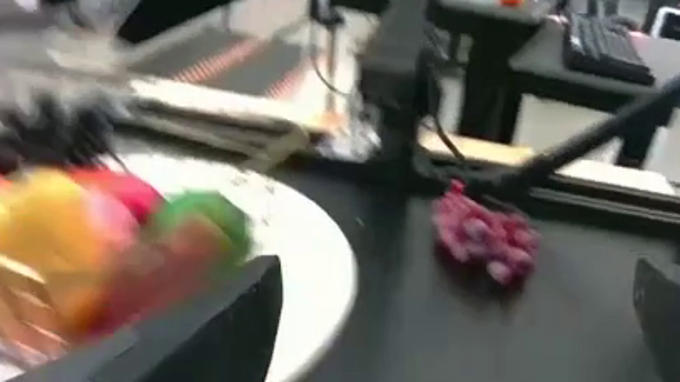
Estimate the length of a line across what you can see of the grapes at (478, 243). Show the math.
Real size ≈ 5.8 cm
Edges: (467, 266), (497, 209)
Apparent size = √((497 - 467)² + (266 - 209)²) = 64 px
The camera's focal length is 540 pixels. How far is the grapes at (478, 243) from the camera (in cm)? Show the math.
Distance = focal length · real size / apparent size = 540 · 5.8 / 64 = 48.9 cm
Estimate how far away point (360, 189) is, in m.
0.58
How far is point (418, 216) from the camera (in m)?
0.55
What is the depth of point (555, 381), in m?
0.38
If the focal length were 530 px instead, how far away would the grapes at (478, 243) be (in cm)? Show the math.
Distance = focal length · real size / apparent size = 530 · 5.8 / 64 = 48.0 cm
